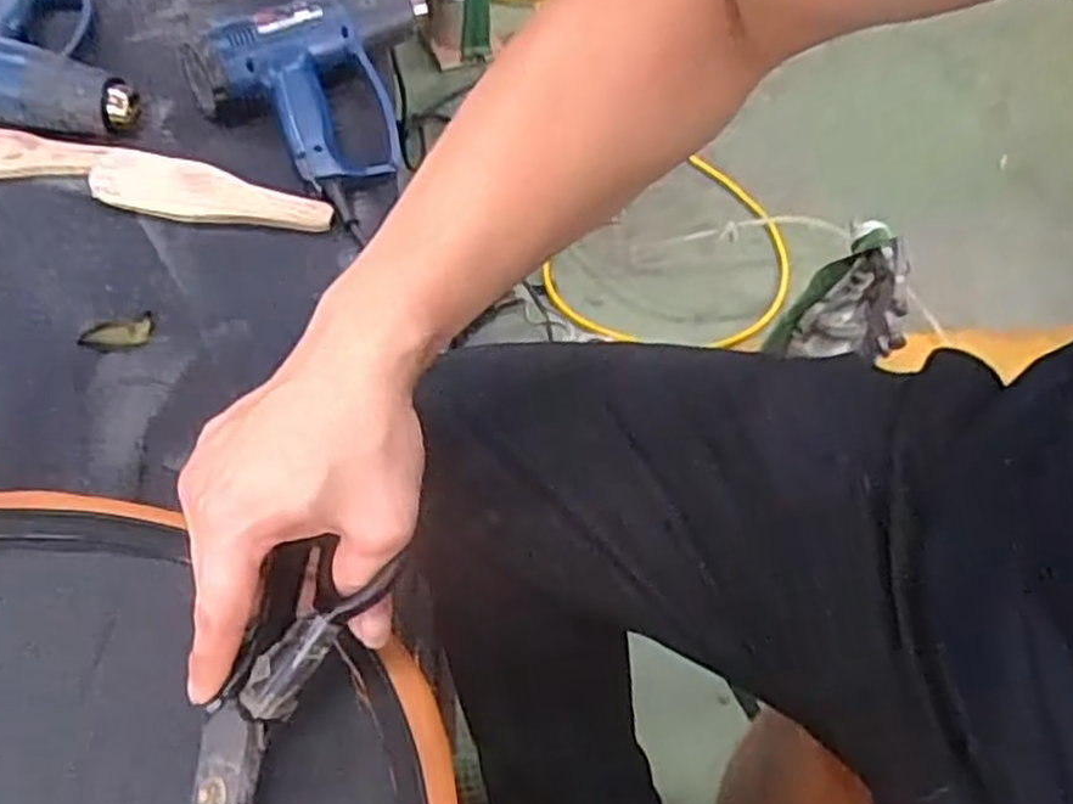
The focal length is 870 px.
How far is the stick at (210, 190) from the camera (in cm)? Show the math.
Endpoints: (88, 173), (333, 218)
Real span ≈ 21.7 cm
Span in pixels = sqrt((333 - 88)^2 + (218 - 173)^2) = 249 px
Distance from the camera = focal length * real span / span in pixels = 870 * 21.7 / 249 = 75.8 cm
